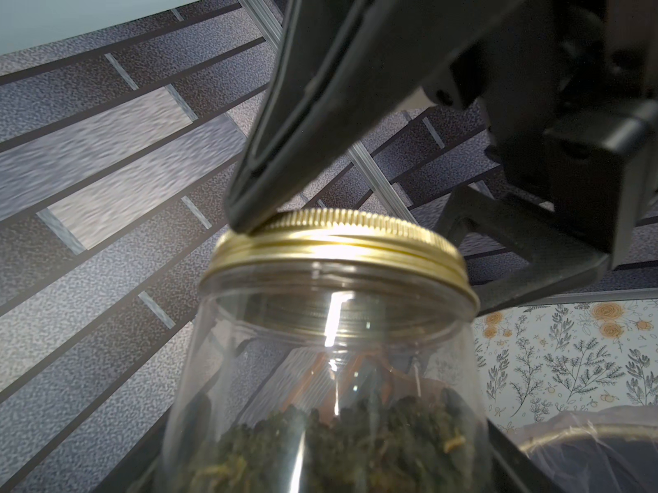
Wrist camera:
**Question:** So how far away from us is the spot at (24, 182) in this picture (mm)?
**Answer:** 396mm

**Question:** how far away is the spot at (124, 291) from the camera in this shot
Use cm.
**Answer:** 42.9cm

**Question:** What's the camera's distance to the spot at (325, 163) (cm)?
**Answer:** 6.1cm

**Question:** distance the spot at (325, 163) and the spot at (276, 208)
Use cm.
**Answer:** 1.6cm

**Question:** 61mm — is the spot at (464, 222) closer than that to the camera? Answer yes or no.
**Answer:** no

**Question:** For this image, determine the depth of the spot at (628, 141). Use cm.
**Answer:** 6.9cm

